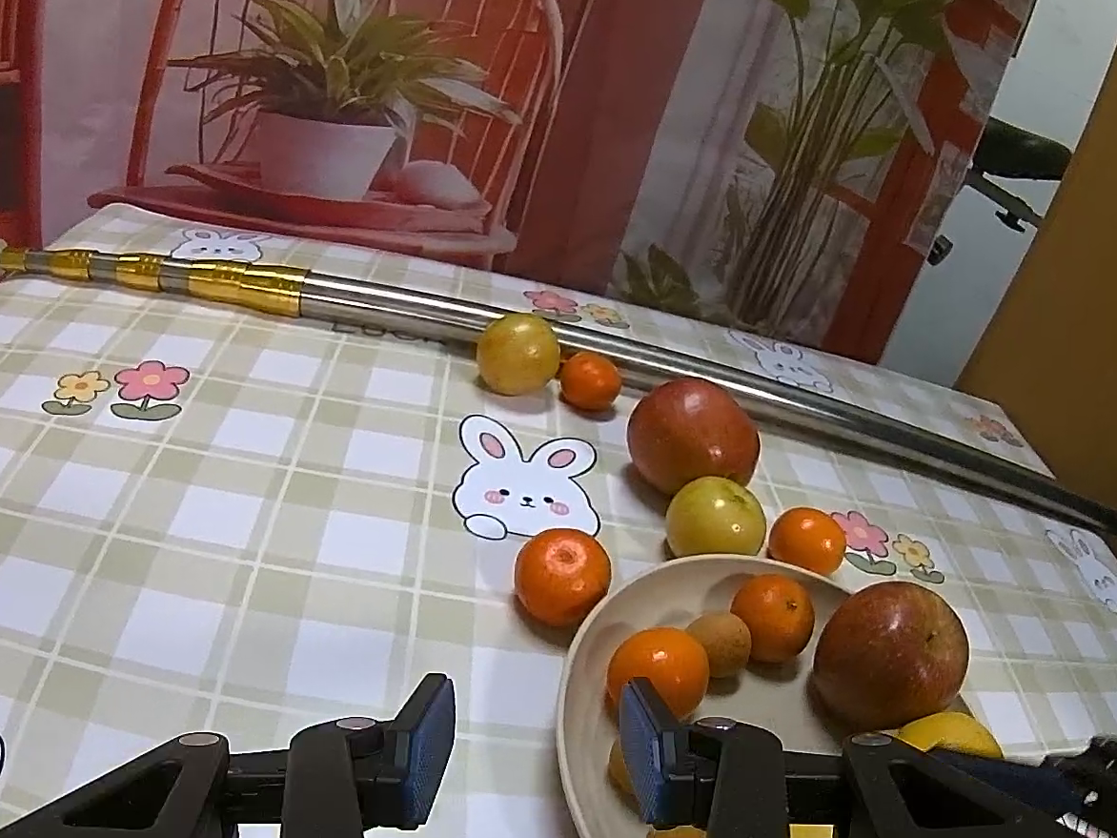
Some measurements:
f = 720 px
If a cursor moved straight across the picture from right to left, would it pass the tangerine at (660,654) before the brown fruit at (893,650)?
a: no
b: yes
a
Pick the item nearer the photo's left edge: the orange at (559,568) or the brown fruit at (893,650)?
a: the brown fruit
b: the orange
b
